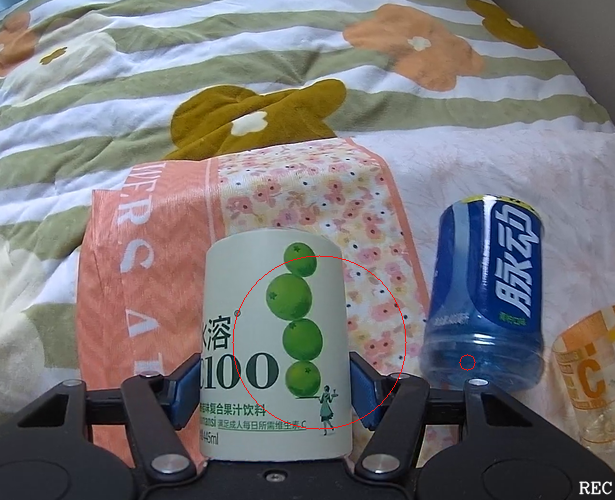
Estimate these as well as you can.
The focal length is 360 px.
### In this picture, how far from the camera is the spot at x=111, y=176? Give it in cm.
About 42.7 cm

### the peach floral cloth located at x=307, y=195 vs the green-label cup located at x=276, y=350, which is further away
The peach floral cloth

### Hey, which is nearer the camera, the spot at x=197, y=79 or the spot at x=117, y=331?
The spot at x=117, y=331

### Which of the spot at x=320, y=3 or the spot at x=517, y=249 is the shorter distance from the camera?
The spot at x=517, y=249

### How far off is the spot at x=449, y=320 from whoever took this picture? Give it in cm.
About 14.5 cm

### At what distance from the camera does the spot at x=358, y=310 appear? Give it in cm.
About 18.8 cm

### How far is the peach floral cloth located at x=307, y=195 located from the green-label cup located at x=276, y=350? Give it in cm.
About 12.3 cm

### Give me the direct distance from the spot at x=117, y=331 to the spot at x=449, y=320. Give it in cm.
About 16.0 cm

